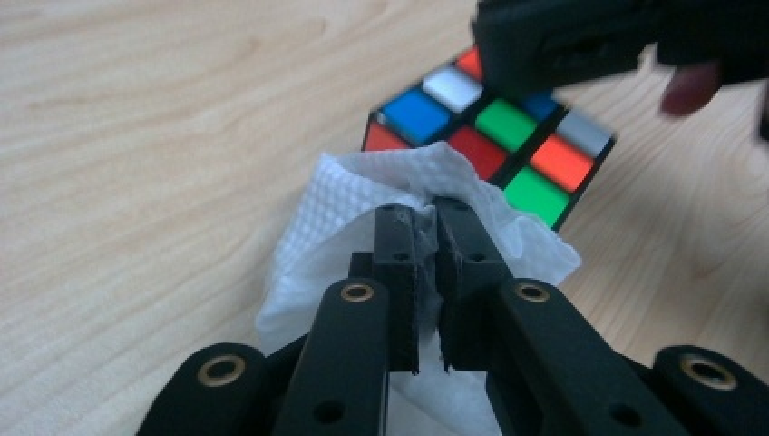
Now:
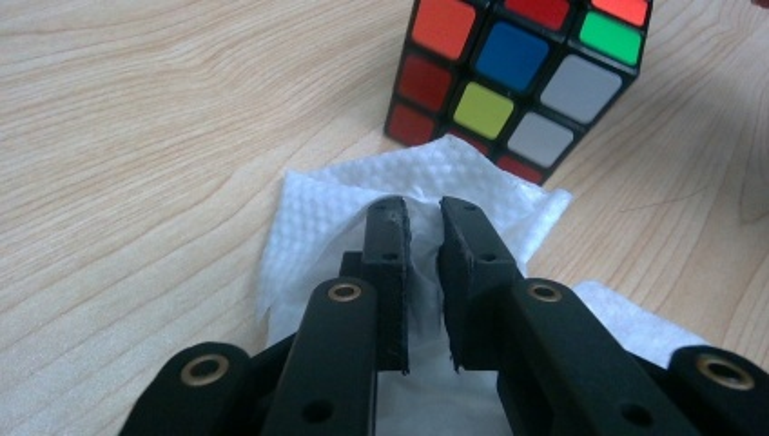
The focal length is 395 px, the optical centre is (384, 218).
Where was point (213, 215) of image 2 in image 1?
[235, 271]
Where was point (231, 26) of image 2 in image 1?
[248, 94]
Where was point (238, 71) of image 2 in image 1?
[255, 137]
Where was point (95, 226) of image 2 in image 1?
[132, 281]
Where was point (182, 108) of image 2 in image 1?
[206, 171]
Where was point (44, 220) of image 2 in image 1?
[88, 276]
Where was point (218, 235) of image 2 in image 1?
[240, 289]
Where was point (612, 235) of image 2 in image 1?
[582, 288]
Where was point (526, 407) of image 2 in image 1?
on the gripper
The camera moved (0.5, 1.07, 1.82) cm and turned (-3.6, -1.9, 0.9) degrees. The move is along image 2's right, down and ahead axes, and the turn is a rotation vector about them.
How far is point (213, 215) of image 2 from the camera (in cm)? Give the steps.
In image 1: (235, 271)
Lens distortion: small
Corrected for the turn = (235, 271) rotated by (3.6, 1.9, -0.9) degrees = (251, 248)
Parallax in x = 251 - 213 = 38 px
Pixels from centre = 251 - 384 = -133 px
Depth = (focal length * move right - pixels from centre * move ahead) / parallax = (395 * 0.5 - (-133) * 1.82) / 38 = (197.5 - (-242.06)) / 38 = 439.56 / 38 = 11.6 cm
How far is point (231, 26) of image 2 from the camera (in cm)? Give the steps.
In image 1: (248, 94)
Lens distortion: small
Corrected for the turn = (248, 94) rotated by (3.6, 1.9, -0.9) degrees = (258, 70)
Parallax in y = 70 - 26 = 44 px
Pixels from centre = 70 - 218 = -148 px
Depth = (focal length * move down - pixels from centre * move ahead) / parallax = (395 * 1.07 - (-148) * 1.82) / 44 = (422.65 - (-269.36)) / 44 = 692.01 / 44 = 15.7 cm
